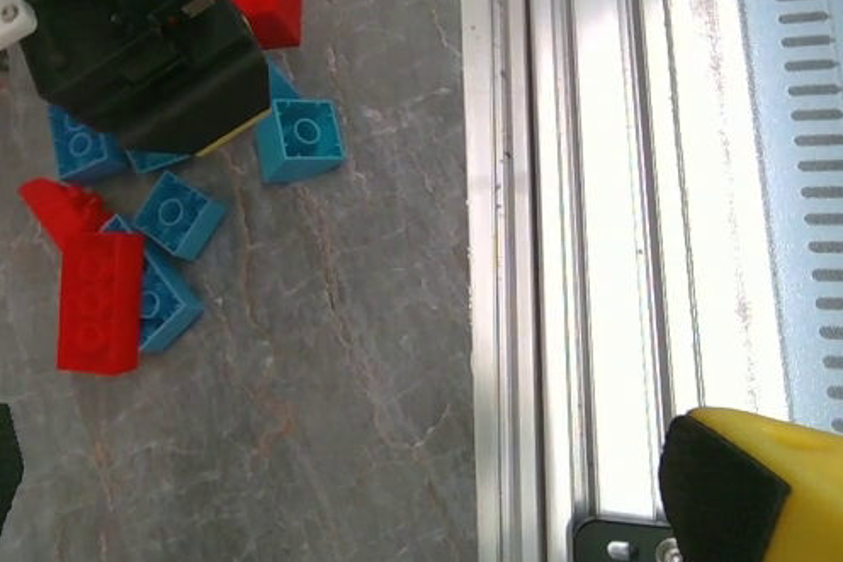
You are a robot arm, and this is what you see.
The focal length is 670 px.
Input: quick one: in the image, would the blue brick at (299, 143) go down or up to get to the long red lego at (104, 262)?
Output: down
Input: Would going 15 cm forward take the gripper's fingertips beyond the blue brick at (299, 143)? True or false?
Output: False
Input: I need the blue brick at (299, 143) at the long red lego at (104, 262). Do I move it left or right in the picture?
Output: left
